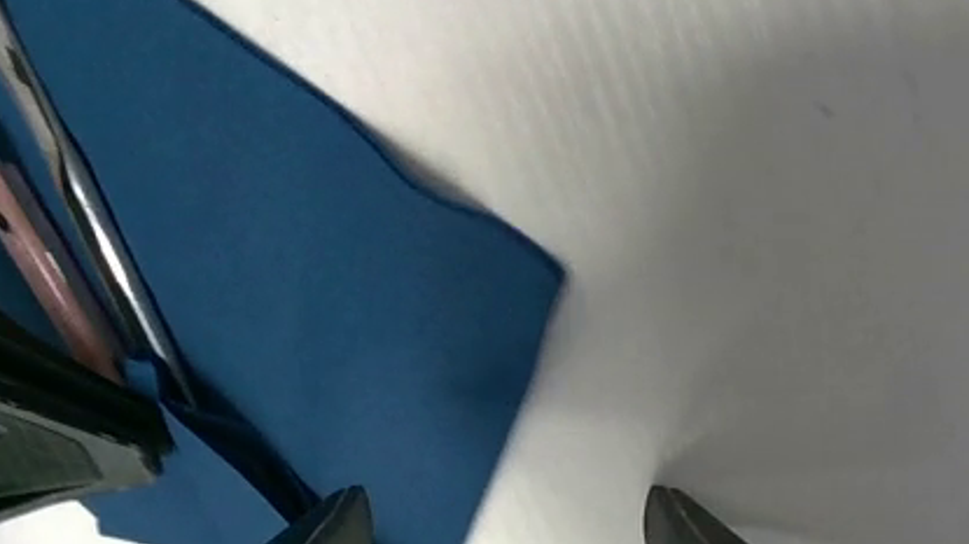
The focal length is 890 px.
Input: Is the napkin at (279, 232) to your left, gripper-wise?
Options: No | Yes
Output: Yes
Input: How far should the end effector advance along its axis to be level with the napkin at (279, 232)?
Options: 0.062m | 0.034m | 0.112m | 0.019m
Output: 0.062m
